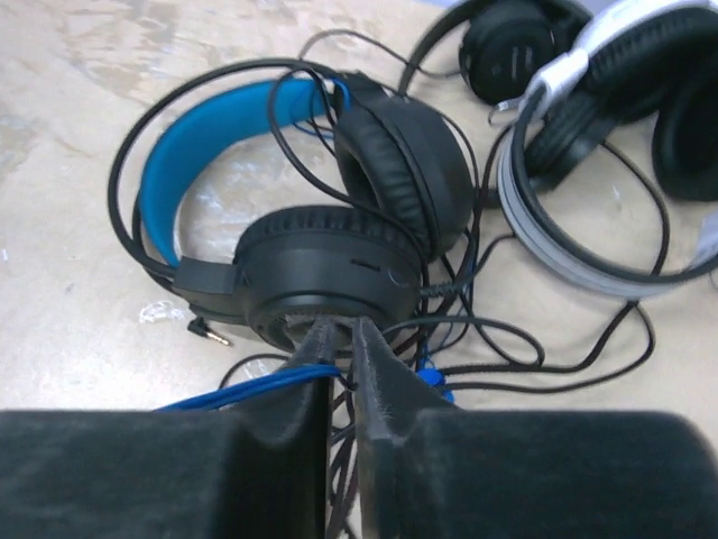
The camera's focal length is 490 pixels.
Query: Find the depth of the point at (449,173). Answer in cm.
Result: 25.4 cm
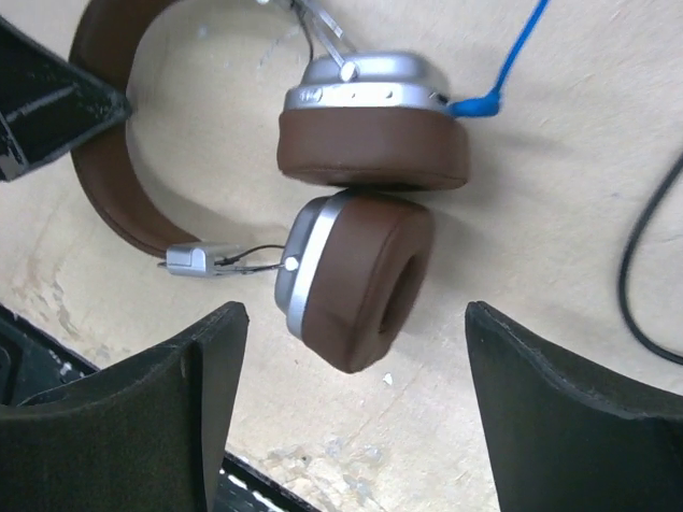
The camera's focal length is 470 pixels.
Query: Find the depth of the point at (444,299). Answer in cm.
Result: 22.8 cm
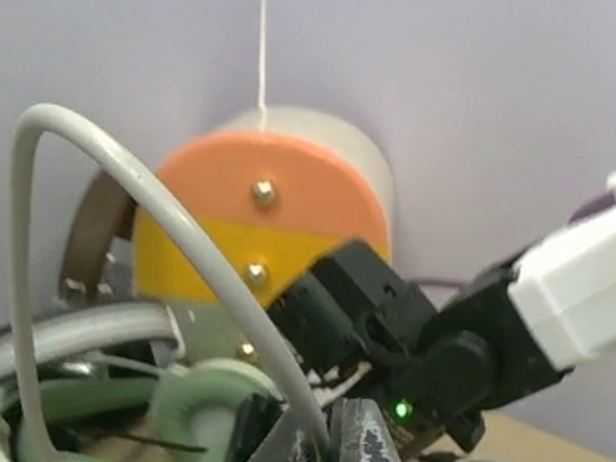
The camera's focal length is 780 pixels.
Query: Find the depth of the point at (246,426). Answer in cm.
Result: 50.4 cm
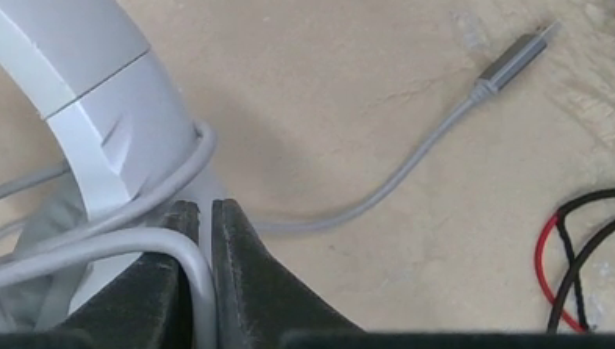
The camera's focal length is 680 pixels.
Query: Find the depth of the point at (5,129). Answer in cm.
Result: 34.6 cm
